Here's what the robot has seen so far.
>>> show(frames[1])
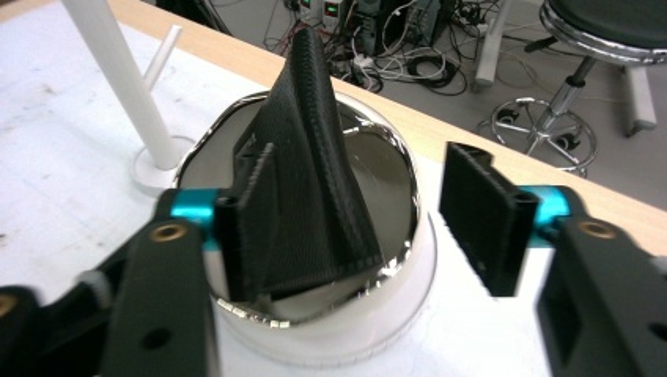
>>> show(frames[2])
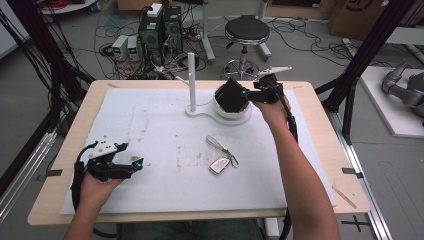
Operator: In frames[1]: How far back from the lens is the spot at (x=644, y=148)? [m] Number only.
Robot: 1.263
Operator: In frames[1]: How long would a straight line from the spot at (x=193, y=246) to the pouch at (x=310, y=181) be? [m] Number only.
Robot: 0.065
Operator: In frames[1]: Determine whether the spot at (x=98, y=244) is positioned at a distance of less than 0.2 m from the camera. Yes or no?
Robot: no
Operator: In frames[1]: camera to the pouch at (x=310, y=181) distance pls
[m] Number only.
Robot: 0.127
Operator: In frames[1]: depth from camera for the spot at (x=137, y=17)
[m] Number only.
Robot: 0.477
